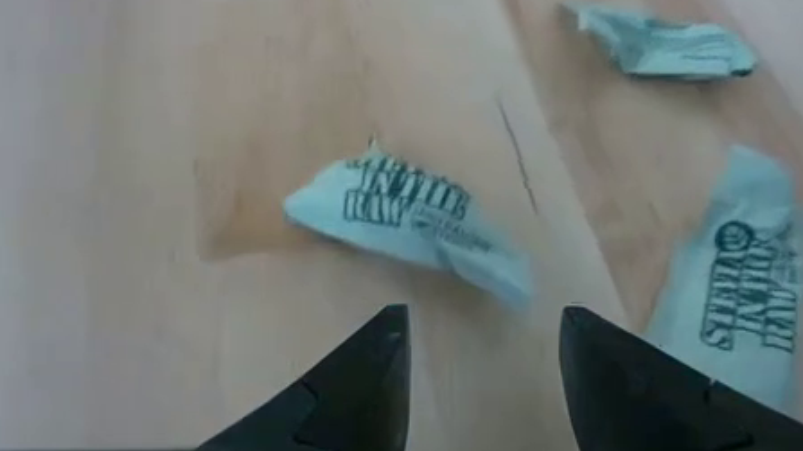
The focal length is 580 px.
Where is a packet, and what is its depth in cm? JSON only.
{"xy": [414, 223], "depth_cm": 11.6}
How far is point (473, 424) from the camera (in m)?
0.116
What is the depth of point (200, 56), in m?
0.153
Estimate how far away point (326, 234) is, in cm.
12.7
